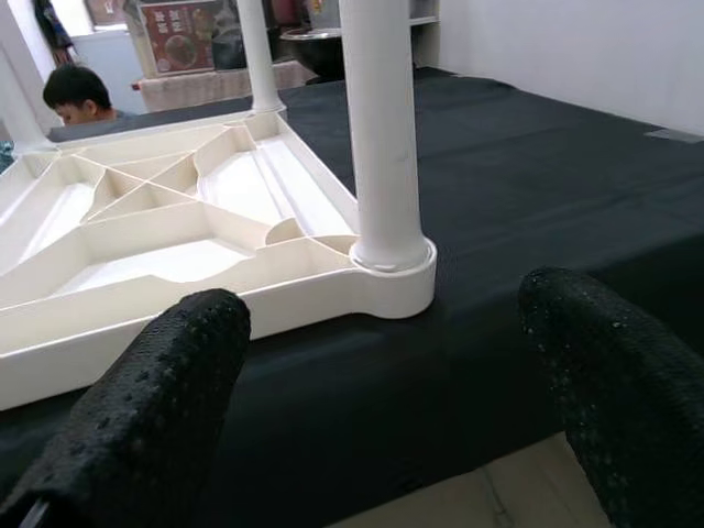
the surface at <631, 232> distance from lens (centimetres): 34.0
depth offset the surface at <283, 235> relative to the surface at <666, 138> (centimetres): -19.6
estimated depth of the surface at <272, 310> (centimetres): 25.6
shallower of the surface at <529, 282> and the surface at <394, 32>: surface at <529, 282>
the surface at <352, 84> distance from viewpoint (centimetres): 22.3
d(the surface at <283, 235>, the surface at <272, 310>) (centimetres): 8.0
